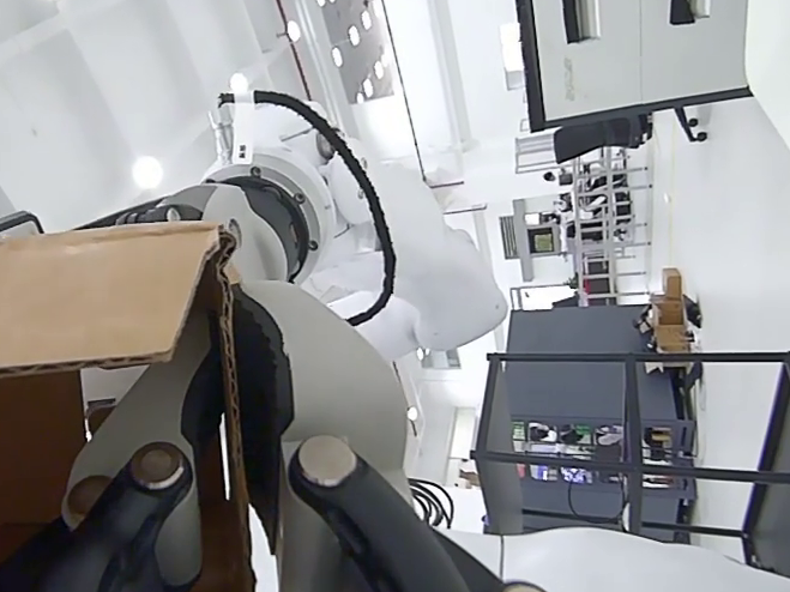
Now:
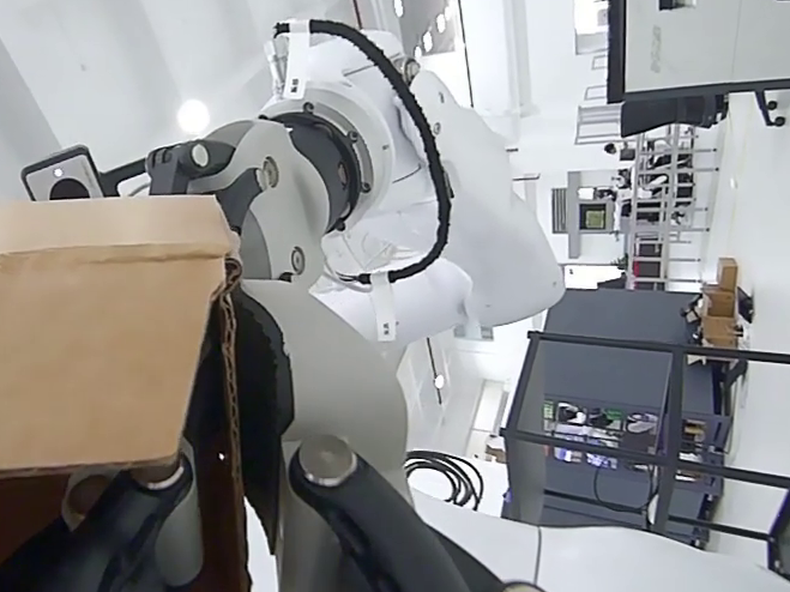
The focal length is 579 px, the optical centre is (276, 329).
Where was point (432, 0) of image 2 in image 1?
[368, 49]
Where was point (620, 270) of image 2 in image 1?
[572, 289]
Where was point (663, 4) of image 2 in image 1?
[570, 38]
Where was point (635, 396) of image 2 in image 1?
[599, 407]
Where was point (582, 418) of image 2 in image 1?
[553, 436]
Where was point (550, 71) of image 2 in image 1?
[486, 107]
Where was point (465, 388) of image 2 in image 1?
[439, 418]
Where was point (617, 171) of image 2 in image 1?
[559, 196]
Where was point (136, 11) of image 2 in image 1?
[82, 76]
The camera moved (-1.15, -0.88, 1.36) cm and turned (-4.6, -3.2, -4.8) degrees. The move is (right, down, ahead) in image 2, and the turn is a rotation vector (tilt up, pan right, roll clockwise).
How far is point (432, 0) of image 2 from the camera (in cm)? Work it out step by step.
Same point in image 1: (368, 49)
Lens distortion: too large to triangulate
Depth by eye ≈ 689.0 cm
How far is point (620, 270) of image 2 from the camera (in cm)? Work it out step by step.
Same point in image 1: (572, 289)
Lens distortion: too large to triangulate
Depth by eye ≈ 639.0 cm
